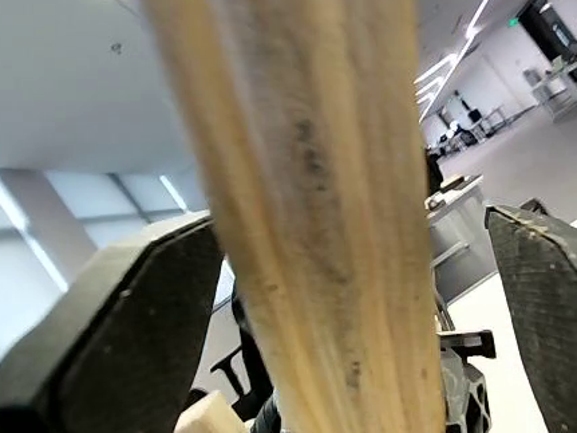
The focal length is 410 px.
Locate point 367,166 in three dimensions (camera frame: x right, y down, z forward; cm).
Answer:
(1.3, -0.8, 6.7)

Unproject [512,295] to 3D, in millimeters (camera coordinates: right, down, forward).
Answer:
(48, 17, 83)

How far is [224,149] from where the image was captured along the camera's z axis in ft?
0.22

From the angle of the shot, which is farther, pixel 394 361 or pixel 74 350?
pixel 394 361

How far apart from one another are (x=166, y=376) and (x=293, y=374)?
24mm

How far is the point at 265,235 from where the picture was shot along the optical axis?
0.240 ft

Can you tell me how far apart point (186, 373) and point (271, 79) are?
0.182 feet

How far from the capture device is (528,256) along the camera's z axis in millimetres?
74

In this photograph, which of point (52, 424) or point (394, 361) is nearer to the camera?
point (52, 424)

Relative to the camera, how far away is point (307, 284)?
7.3 cm

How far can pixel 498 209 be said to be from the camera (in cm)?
9.0

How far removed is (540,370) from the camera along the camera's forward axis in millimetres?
70

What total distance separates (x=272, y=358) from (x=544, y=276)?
0.05 metres

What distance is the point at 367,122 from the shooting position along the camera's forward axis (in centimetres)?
6.5

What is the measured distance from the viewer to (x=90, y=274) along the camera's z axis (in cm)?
7.0

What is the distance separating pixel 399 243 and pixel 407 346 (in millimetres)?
23

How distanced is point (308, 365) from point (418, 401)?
0.03m

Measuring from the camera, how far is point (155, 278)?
0.235ft

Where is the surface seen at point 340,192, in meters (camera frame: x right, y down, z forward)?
(0.009, -0.004, 0.068)
